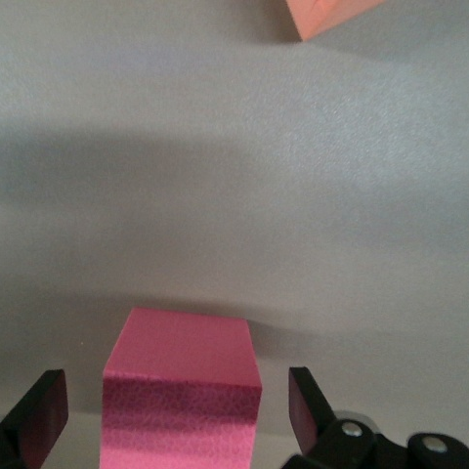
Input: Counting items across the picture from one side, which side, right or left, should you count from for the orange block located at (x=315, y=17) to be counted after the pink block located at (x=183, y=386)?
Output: left
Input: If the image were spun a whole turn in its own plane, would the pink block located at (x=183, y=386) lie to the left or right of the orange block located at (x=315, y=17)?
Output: left
